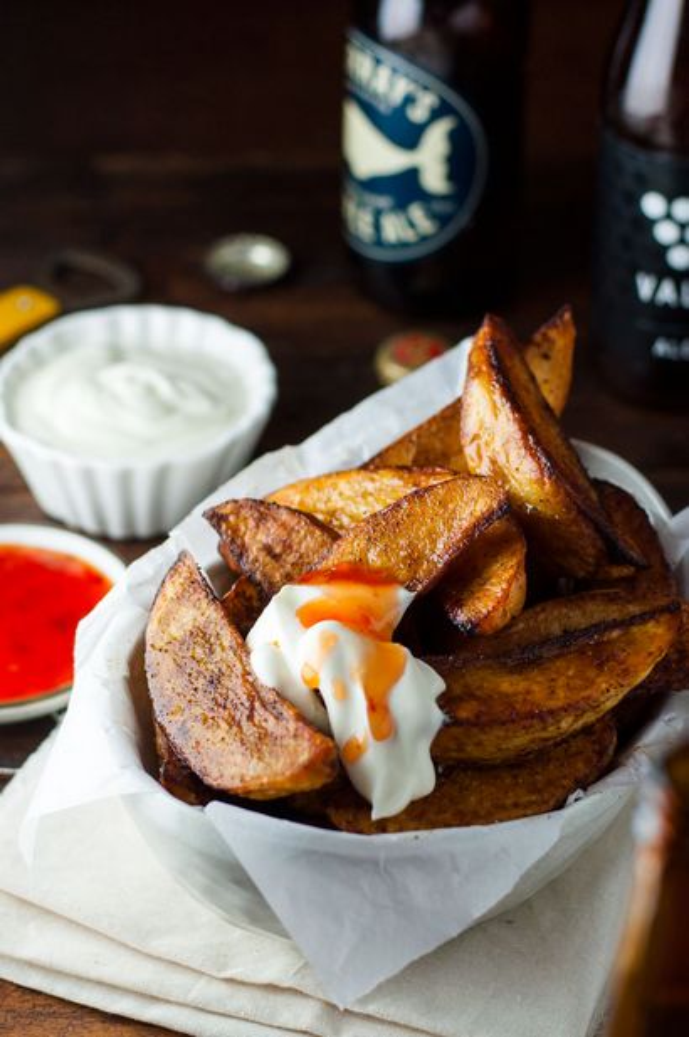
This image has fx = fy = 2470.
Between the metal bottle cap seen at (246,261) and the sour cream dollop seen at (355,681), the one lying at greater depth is the metal bottle cap.
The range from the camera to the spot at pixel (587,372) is 85.8 centimeters.
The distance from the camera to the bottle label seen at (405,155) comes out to 83.3 centimeters.
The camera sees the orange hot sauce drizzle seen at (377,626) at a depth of 56.2 centimeters.
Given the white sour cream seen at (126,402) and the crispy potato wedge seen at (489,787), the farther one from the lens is the white sour cream.
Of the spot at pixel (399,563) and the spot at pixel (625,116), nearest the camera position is the spot at pixel (399,563).
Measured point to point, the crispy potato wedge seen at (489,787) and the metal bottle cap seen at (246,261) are 40.0 centimeters apart.
